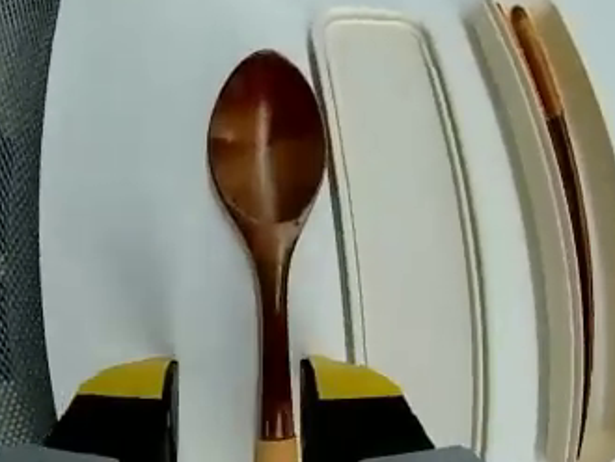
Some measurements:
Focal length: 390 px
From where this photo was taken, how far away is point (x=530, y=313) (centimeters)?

Roughly 15.0 cm from the viewpoint.

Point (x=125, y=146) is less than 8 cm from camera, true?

no

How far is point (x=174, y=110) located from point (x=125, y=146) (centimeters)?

Just about 2.3 cm.

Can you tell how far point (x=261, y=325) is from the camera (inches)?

It's roughly 5.1 in from the lens.

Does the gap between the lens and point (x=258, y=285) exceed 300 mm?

no

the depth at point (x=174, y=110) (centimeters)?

Approximately 13.6 cm.

